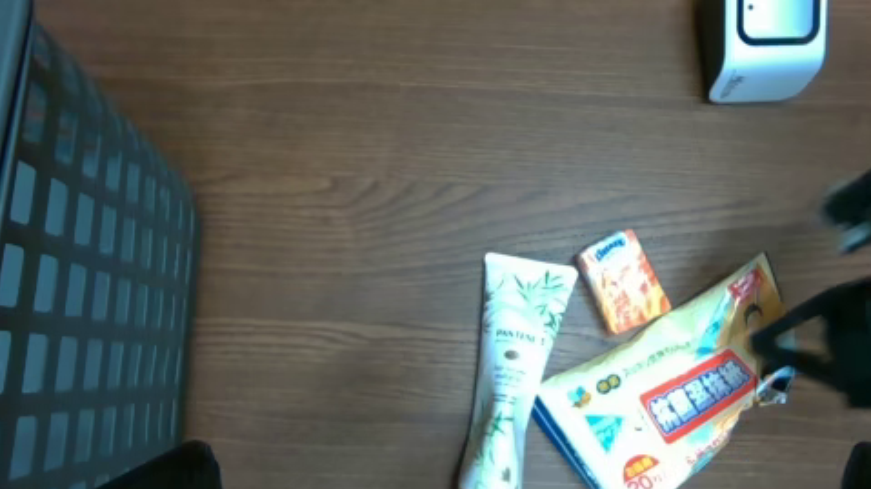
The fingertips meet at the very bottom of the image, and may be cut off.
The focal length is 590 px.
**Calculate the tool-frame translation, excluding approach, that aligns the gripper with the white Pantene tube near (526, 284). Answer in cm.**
Right 0.6 cm, down 15.2 cm.

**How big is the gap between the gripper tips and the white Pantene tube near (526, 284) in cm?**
About 38.6 cm.

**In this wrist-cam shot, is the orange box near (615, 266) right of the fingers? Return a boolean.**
True

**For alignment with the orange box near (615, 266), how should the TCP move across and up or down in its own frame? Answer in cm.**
Right 7.9 cm, down 14.0 cm.

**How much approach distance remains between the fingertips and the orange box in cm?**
About 36.5 cm.

